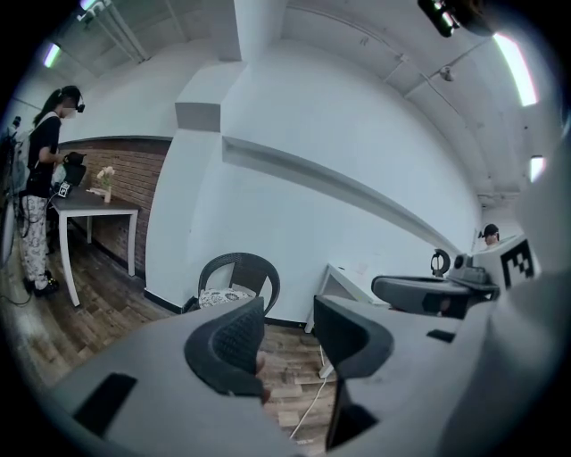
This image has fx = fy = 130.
1. Could you estimate how far the chair @ 238,275 is from the camera? [inches] Round it. Say it as you would aloud.
Thirty-nine inches.
2. From the camera, how far is the spot at 317,132? [inches] Round it. Say it as you would aloud.
Thirty-five inches.
3. how far away is the chair @ 238,275 from the spot at 339,110
[inches] Round it. Say it as you would aloud.
Sixty-four inches.
4. So which is further, the spot at 346,239 or the spot at 211,205?
The spot at 346,239.
5. Tell me the distance between the spot at 252,243 and the spot at 392,134. [inches] Round it. Say it as you would aloud.
Sixty-seven inches.
6. For this image, determine the depth of the spot at 392,134. [inches] Round it. Say it as you would aloud.
Thirty-nine inches.
7. In the actual world, the spot at 394,211 is how far from the spot at 317,132? [inches] Round it. Say it as you would aloud.
Forty-four inches.
